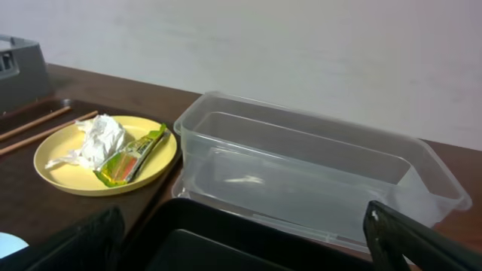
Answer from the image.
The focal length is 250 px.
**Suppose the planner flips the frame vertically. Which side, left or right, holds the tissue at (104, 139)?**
left

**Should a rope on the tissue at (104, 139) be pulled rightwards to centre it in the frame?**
yes

